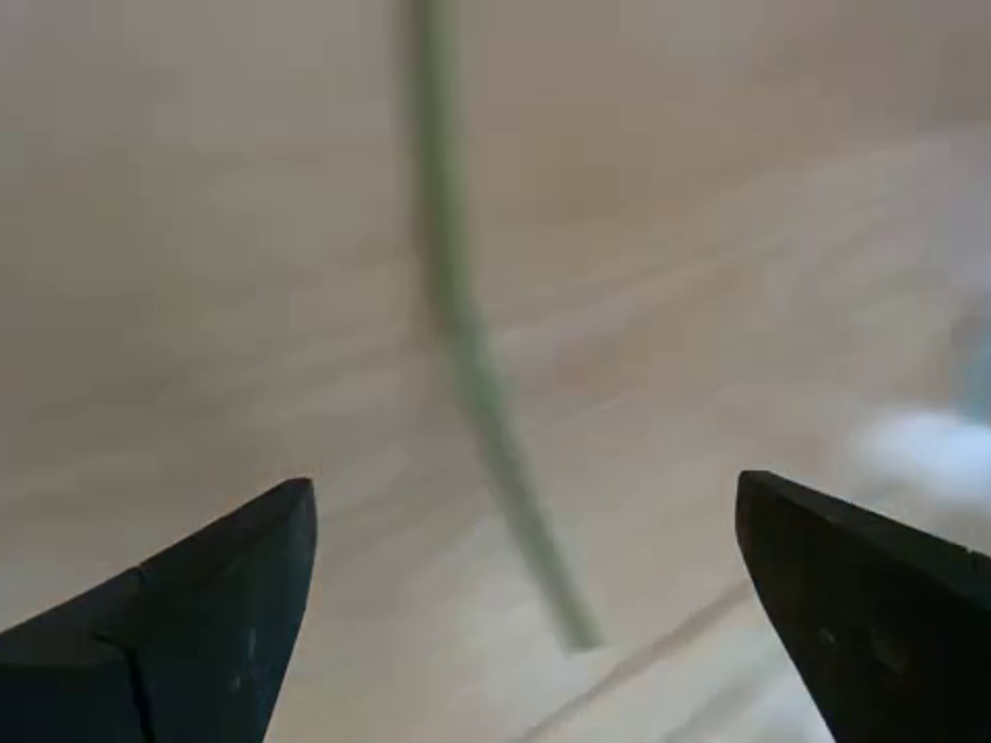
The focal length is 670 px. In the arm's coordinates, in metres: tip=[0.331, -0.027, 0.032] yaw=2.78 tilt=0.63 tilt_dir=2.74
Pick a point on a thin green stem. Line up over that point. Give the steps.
Thin green stem: at (475, 372)
Going straight down, the gripper lands at: (406, 420)
Offset right in the picture ~ 0.017 m
Offset up in the picture ~ 0.006 m
Picture right, in the arm's axes = (cos(yaw), sin(yaw)) = (cos(2.78), sin(2.78)) = (-0.935, 0.354)
Picture up, in the arm's axes = (-sin(yaw), cos(yaw)) = (-0.354, -0.935)
Move = offset right * picture right + offset up * picture up = 0.017 * (-0.935, 0.354) + 0.006 * (-0.354, -0.935) = (-0.018, 0.000) m
Target = tip + move = (0.331, -0.027) + (-0.018, 0.000) = (0.313, -0.027) m
Distance to move = sqrt((-0.018)**2 + 0.000**2) = 0.018 m
Lined up before moving (within 0.02 m)? 0.018 < 0.02, so yes
